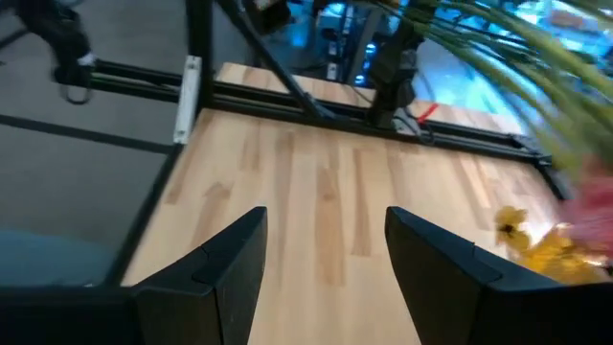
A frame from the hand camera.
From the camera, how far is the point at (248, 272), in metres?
0.078 metres
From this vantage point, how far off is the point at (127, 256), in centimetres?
38.8 centimetres
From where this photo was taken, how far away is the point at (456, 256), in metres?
0.071 metres
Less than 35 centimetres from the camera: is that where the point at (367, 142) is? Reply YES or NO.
NO
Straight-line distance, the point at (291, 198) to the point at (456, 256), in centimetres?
43.5 centimetres
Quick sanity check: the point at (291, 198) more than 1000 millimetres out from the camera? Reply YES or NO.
NO
